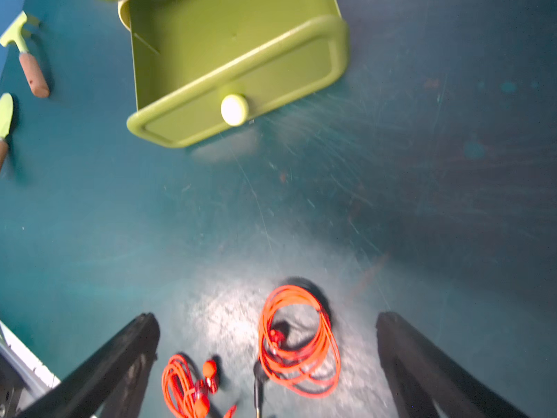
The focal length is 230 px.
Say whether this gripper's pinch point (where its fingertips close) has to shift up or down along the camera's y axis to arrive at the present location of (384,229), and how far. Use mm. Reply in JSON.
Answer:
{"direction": "up", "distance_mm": 33}

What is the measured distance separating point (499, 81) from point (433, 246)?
4.74 inches

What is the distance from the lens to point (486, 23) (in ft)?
0.606

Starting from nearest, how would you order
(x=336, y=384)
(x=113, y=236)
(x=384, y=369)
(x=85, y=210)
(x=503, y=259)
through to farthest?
(x=384, y=369) < (x=503, y=259) < (x=336, y=384) < (x=113, y=236) < (x=85, y=210)

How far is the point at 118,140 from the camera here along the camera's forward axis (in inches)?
11.76

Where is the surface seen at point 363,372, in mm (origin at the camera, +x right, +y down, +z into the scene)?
(63, 114, 186)

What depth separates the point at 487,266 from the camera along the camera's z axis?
6.75 inches

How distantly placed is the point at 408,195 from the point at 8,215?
1.946 feet

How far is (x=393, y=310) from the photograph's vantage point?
185 mm

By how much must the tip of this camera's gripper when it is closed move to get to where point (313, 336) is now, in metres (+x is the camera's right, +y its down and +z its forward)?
(0.035, 0.050, 0.102)

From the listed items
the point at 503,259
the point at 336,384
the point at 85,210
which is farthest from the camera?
the point at 85,210

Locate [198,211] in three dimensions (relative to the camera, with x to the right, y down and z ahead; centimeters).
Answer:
(-8.7, 0.2, 24.6)

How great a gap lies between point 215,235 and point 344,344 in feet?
0.473

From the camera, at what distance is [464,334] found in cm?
17.1

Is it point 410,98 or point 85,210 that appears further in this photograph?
point 85,210

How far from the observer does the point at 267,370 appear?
19.3 cm

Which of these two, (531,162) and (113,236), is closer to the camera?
(531,162)

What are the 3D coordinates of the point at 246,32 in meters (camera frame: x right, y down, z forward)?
(-0.036, -0.177, 0.244)

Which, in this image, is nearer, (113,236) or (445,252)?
(445,252)

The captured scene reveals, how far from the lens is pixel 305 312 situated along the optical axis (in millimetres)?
203

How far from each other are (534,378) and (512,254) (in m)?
0.069

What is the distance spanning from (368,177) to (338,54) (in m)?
0.092

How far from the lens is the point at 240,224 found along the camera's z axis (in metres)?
0.229

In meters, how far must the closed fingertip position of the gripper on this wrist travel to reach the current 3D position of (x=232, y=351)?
0.148

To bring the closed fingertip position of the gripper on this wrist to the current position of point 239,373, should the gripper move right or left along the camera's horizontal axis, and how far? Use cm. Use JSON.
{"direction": "left", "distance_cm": 2.9}

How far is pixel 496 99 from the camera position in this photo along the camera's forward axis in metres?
0.179

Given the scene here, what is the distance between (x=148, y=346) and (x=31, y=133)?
1.672 feet
